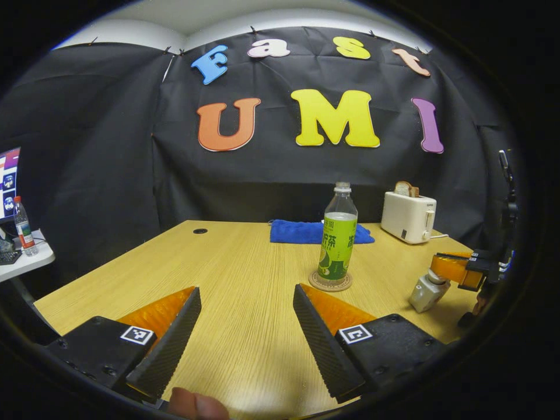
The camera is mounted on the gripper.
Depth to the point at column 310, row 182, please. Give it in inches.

26 inches or so.

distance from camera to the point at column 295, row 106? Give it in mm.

Looks like 639 millimeters.

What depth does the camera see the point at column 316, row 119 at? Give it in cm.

63 centimeters or so.

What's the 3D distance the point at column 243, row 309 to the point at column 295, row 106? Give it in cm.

Close to 76 centimeters.

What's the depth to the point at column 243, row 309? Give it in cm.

Maybe 24 centimeters.

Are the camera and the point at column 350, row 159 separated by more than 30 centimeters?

yep

